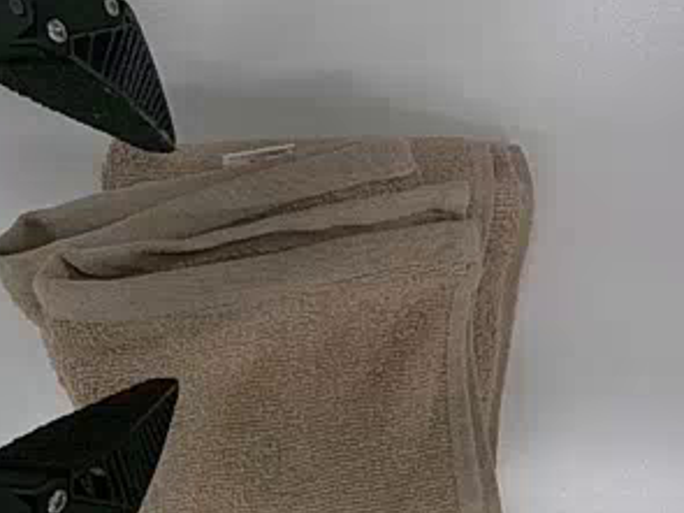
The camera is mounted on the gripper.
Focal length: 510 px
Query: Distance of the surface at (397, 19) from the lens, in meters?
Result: 0.217
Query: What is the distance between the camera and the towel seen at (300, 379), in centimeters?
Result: 23.0
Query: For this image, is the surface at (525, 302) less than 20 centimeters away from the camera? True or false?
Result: False
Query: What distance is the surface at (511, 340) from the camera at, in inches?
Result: 9.7
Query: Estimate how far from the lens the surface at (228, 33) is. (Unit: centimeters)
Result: 22.1
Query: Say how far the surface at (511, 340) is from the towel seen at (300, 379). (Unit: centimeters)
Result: 10.5
